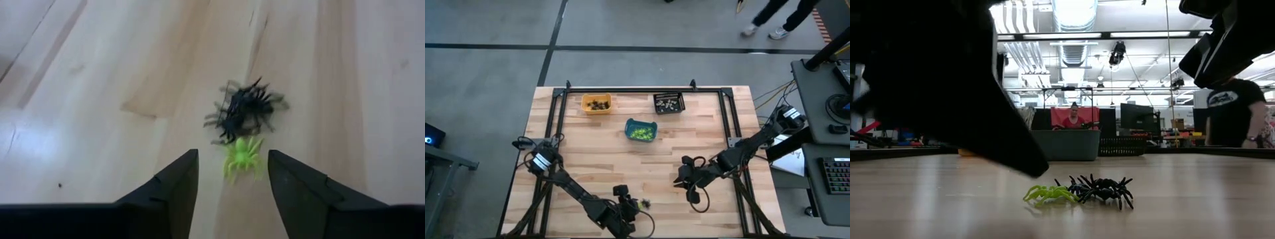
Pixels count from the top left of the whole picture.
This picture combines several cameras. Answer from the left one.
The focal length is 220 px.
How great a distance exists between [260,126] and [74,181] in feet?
0.419

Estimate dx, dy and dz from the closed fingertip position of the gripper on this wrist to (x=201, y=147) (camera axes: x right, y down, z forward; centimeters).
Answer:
(-1.8, -0.2, 2.7)

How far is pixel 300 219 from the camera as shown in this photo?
0.245ft

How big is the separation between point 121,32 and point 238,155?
15.3 cm

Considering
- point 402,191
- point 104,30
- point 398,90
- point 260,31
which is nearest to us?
point 402,191

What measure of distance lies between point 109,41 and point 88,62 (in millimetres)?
26

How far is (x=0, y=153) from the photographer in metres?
0.162

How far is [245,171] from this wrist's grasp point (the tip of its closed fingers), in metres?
0.021

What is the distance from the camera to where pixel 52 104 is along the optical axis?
173 millimetres

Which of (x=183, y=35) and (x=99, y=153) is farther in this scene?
(x=183, y=35)

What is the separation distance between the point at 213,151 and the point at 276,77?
2.61 inches

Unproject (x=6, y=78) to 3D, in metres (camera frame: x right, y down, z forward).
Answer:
(-0.190, -0.040, 0.194)

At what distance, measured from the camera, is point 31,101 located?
0.178m

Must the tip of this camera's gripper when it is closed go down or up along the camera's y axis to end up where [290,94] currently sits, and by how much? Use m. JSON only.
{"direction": "up", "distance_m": 0.037}

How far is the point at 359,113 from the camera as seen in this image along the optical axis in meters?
0.127

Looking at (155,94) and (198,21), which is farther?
(198,21)

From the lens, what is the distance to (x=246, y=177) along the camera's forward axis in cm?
12.5

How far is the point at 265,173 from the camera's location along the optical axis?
0.124 metres

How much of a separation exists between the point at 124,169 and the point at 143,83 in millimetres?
65

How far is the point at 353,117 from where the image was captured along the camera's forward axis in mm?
127

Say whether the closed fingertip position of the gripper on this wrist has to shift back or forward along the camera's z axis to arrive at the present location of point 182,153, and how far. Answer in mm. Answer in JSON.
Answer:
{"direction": "forward", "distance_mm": 28}

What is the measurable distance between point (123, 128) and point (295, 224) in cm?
12.4

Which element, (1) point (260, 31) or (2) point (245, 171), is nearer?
(2) point (245, 171)

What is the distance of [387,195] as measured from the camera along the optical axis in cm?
10.9

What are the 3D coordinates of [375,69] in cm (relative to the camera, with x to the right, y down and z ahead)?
(10.3, -3.3, 13.7)

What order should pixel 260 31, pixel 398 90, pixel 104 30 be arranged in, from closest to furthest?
pixel 398 90
pixel 260 31
pixel 104 30

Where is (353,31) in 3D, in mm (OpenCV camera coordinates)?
(98, -63, 150)
